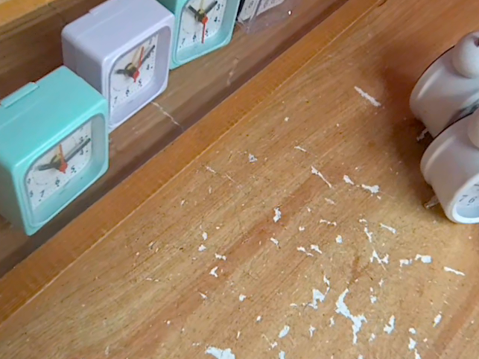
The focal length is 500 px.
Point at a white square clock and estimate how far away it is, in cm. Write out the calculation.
Position in the image: (119, 36)
Edges: (95, 7), (158, 94)
Size in the image = sqrt((158 - 95)**2 + (94 - 7)**2) = 107 px
Physical size ~ 6.1 cm
Depth = focal length * physical size / size in the image = 500 * 6.1 / 107 = 28.5 cm
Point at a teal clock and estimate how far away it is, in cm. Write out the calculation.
Position in the image: (39, 142)
Edges: (6, 97), (80, 194)
Size in the image = sqrt((80 - 6)**2 + (194 - 97)**2) = 122 px
Physical size ~ 6.0 cm
Depth = focal length * physical size / size in the image = 500 * 6.0 / 122 = 24.6 cm
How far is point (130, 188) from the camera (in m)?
0.298
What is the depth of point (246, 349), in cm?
30.4
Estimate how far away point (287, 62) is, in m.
0.392
